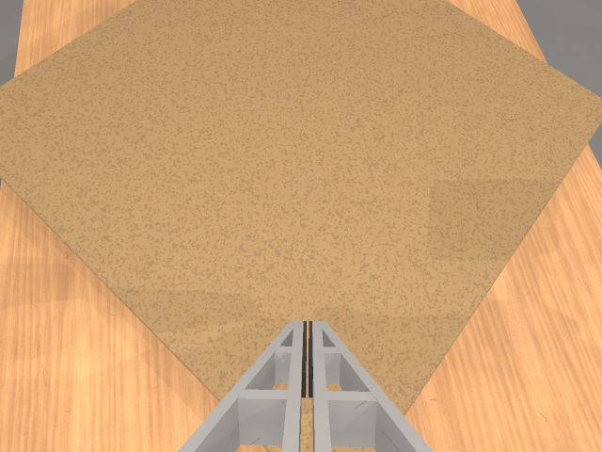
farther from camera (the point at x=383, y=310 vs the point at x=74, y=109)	point at x=74, y=109
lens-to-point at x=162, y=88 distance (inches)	7.5
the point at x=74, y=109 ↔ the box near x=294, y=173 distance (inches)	4.7
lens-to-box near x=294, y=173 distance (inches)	7.1
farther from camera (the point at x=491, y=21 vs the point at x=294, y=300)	point at x=491, y=21
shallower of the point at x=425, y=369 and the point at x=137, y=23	point at x=425, y=369
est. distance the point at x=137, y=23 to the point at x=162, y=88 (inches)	2.0
